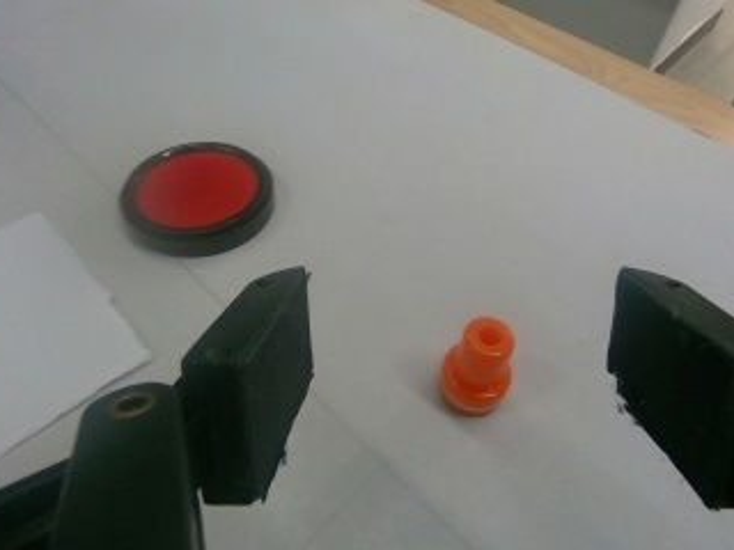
gripper opening for the orange cap at (475, 372) ... 1.0 in.
viewer distance to the orange cap at (475, 372) ... 6.8 in.
range the orange cap at (475, 372) to the red disc at (200, 186) ... 6.3 in.
